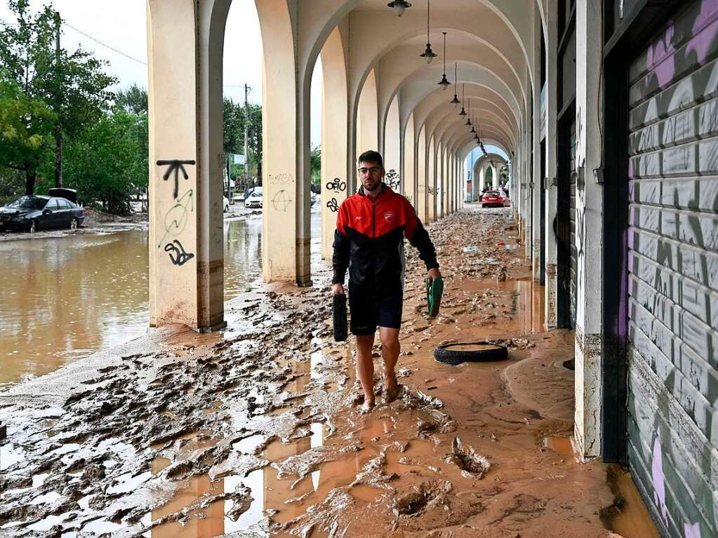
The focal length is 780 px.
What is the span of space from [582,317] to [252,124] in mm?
62306

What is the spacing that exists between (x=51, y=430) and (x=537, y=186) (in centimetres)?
896

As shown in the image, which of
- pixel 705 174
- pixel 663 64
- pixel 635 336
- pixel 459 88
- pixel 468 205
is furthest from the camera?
pixel 468 205

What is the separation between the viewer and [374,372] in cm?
694

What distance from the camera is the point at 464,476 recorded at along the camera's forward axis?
432 centimetres

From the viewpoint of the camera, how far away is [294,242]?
1377 cm

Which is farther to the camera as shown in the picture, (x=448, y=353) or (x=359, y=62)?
(x=359, y=62)

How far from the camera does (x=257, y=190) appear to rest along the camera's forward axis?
5231 cm

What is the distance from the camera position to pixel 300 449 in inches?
195

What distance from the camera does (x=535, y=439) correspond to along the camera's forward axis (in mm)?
4996

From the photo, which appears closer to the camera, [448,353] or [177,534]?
[177,534]

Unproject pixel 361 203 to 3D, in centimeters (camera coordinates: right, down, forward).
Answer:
(2, -48, 571)

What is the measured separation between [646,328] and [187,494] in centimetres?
257

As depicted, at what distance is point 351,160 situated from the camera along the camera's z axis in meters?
17.8

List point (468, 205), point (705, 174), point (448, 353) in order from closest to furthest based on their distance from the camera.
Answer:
point (705, 174) < point (448, 353) < point (468, 205)

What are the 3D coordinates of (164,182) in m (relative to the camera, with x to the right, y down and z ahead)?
(-2.31, -1.03, 9.28)

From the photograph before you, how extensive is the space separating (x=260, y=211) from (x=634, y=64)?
144 ft

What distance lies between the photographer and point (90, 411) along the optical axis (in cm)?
584

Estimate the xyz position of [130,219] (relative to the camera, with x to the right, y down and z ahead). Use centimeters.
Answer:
(-1085, -234, 3712)

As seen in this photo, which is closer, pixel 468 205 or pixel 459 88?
pixel 459 88

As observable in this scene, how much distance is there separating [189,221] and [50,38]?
23.6 meters

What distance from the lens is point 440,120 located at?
39844 millimetres

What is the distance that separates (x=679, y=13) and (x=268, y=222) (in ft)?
36.0
